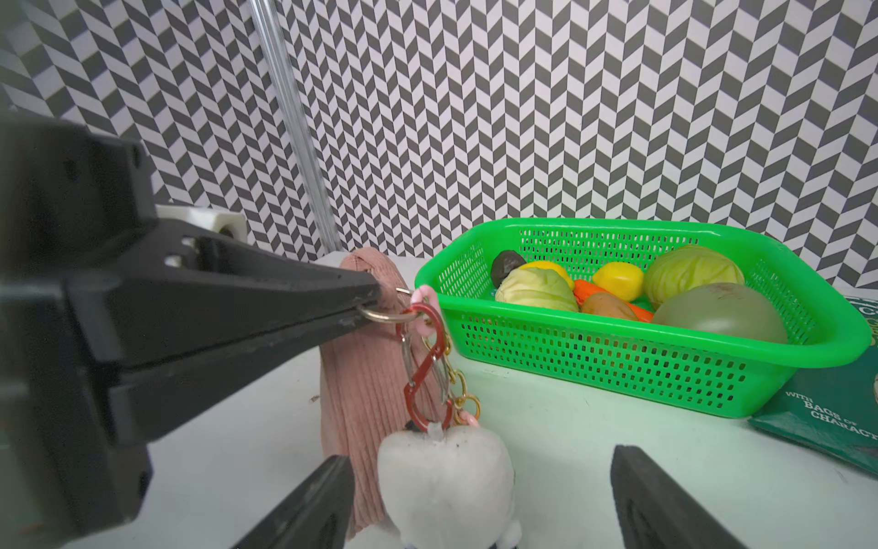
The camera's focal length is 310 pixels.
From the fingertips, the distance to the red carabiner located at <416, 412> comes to 0.053 metres.
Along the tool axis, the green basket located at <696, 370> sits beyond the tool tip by 0.132 metres.
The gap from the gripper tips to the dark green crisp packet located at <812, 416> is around 0.311 metres.
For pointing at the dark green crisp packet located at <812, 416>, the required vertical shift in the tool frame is down.
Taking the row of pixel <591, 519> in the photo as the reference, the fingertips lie above it.
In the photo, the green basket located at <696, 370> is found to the right of the gripper.
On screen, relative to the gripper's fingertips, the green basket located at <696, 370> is higher.
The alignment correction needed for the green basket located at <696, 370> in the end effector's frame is 0.191 metres to the right and 0.082 metres down.
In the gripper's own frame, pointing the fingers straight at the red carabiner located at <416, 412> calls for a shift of 0.022 metres to the left and 0.026 metres down.
